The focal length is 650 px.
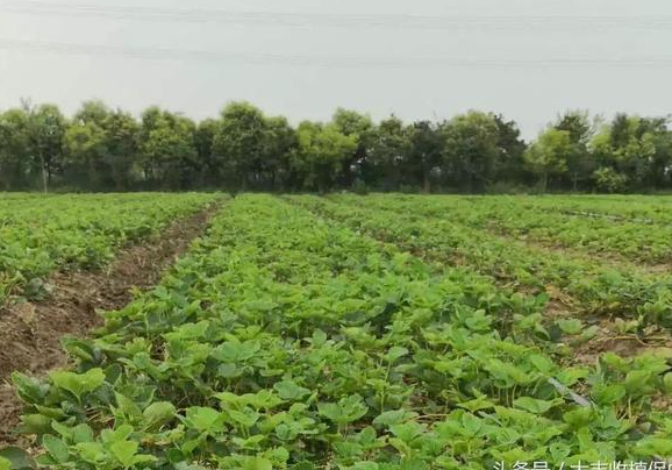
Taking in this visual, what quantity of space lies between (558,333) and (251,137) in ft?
150

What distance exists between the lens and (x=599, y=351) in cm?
489

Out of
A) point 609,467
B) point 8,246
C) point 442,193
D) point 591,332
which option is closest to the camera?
point 609,467

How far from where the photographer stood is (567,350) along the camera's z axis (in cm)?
406

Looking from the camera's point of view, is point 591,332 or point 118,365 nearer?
point 118,365

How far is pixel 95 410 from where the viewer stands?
3.14 meters

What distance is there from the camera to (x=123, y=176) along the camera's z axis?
5006 cm

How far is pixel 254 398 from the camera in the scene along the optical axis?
2.64 m

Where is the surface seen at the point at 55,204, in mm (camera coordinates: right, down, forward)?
(-9922, -1091, 23183)

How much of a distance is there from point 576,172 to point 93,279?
50.8 metres

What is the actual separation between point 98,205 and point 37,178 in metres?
35.5

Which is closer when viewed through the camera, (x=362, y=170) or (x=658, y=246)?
(x=658, y=246)

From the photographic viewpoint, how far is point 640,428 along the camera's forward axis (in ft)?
9.27

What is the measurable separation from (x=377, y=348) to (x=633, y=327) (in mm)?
2263

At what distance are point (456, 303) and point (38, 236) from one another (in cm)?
592

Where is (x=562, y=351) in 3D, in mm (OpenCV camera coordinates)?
(1410, 728, 4049)

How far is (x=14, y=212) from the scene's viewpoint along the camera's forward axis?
16345 millimetres

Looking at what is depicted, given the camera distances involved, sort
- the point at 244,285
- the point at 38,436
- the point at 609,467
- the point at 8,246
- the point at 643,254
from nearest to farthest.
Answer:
the point at 609,467 → the point at 38,436 → the point at 244,285 → the point at 8,246 → the point at 643,254

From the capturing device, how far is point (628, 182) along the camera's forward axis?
5118 cm

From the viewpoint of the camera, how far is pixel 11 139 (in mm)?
49887

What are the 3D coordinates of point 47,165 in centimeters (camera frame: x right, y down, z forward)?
(-2326, -558, 5279)

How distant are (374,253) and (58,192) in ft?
146
